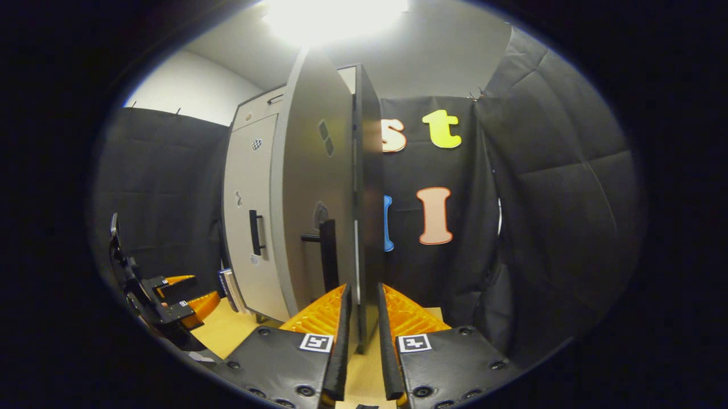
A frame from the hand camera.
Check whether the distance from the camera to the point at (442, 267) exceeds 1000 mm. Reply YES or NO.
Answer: NO
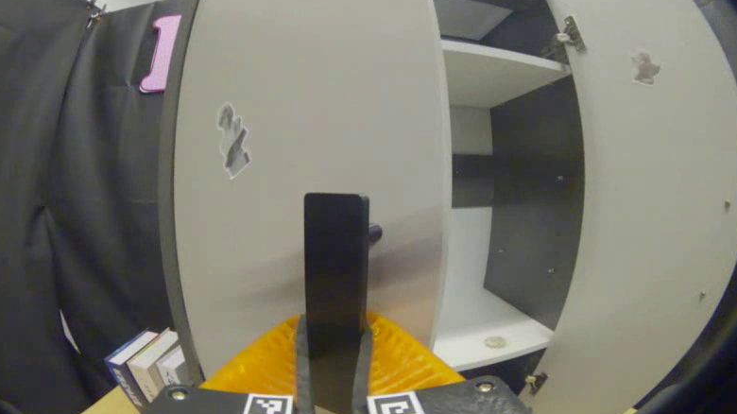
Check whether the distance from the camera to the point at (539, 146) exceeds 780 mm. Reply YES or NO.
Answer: NO
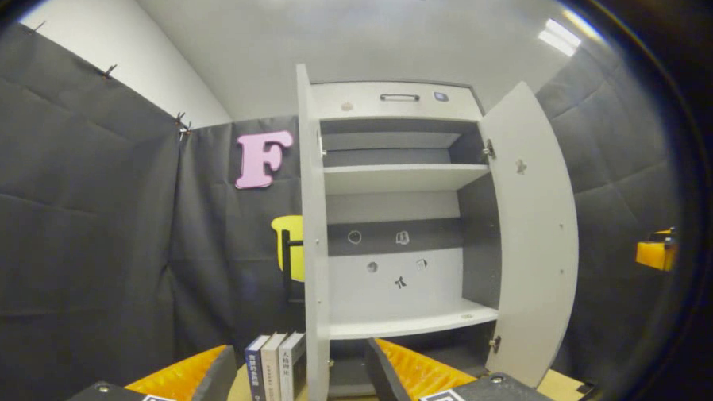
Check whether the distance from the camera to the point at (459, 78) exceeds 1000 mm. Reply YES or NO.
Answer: YES
